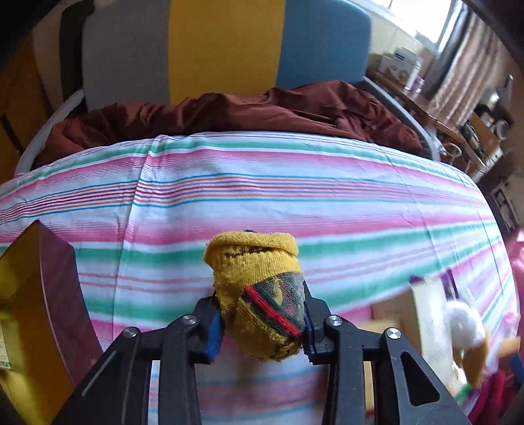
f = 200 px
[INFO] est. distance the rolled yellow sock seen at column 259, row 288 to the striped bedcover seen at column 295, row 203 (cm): 12.3
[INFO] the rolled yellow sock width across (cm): 4.1
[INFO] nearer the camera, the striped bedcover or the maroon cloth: striped bedcover
